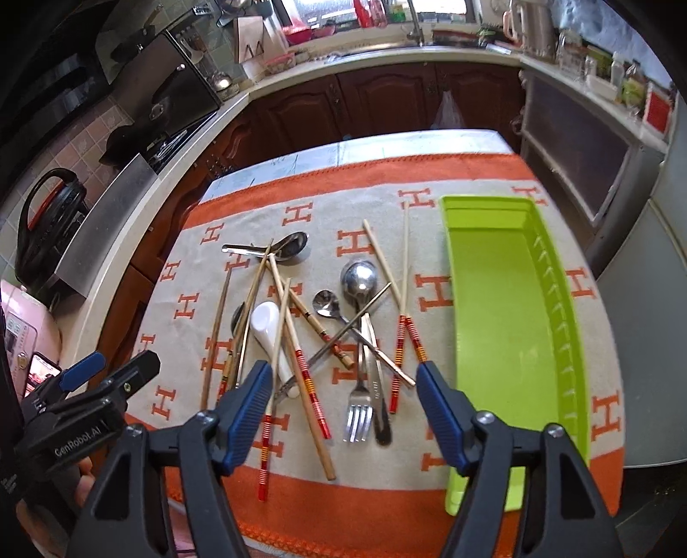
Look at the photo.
shallower of the surface at <298, 198> and the surface at <312, 407>:
the surface at <312, 407>
the surface at <468, 111> distance from lens:
76.6 cm
the tray at <511, 301> distance from viewpoint:
22.8 cm
the fork at <359, 414> camera distance:
21.6 cm
the surface at <234, 332> camera range:
29.4 cm
lens-to-surface at <257, 346> distance:
28.1 cm
